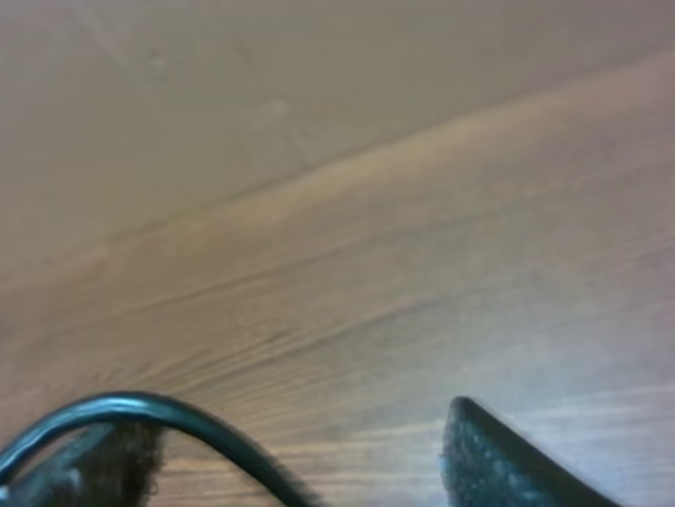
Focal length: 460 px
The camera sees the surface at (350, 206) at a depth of 22.7 inches.
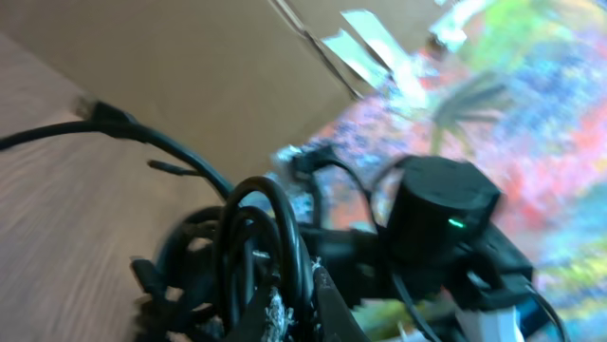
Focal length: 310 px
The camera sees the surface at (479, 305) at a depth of 9.4 inches.
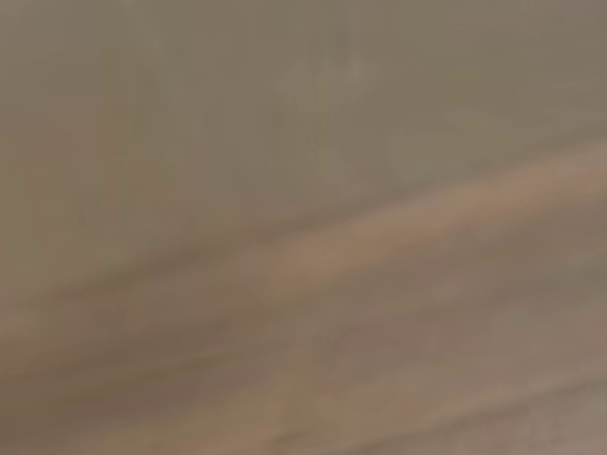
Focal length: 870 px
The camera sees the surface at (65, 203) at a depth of 29.5 inches.
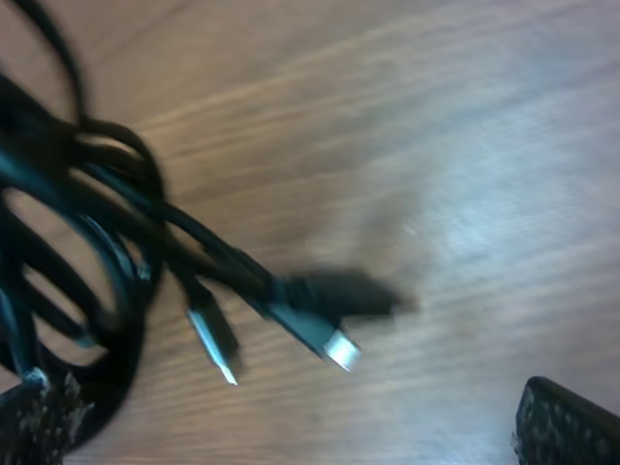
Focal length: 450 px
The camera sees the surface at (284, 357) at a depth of 12.8 inches.
